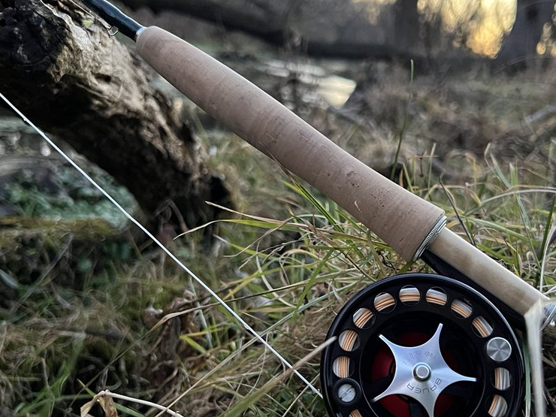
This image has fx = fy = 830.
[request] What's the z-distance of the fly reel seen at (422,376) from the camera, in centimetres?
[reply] Estimated at 32.3 cm.
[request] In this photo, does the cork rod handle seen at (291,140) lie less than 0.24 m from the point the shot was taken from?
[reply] No
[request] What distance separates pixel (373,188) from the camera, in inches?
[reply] That's 14.2 in.
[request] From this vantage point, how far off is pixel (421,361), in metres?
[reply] Depth: 0.327 m.
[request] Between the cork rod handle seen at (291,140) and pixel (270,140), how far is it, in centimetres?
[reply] I get 1.1 cm.
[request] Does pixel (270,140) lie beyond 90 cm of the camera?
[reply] No
